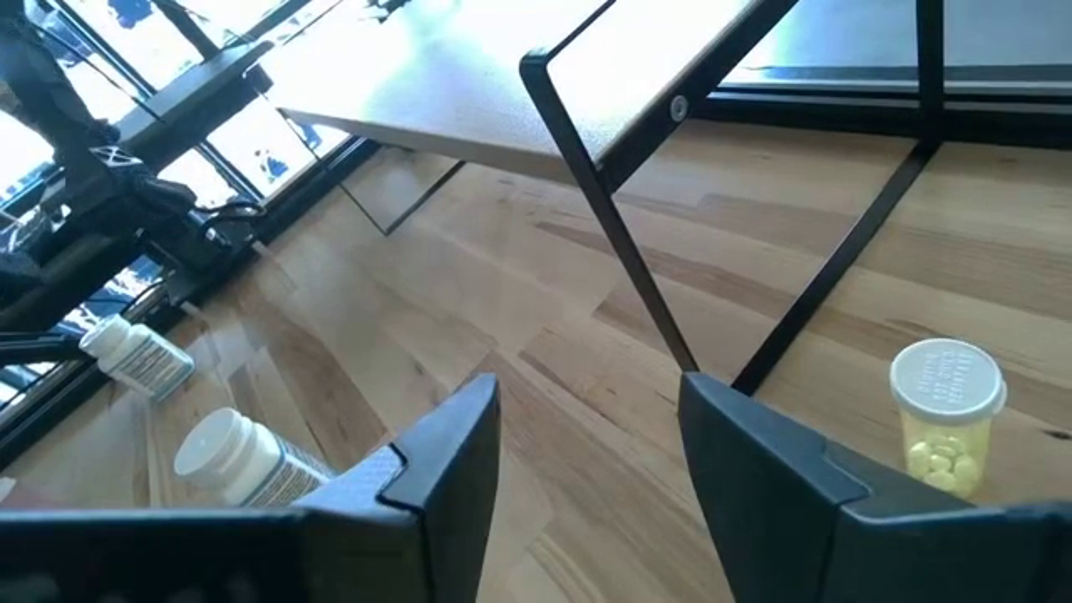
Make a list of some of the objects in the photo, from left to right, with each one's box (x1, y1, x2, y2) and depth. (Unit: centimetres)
white pill bottle: [79, 315, 194, 400], 49.7 cm
white pill bottle: [174, 409, 337, 508], 27.6 cm
clear yellow pill bottle: [889, 338, 1007, 497], 15.7 cm

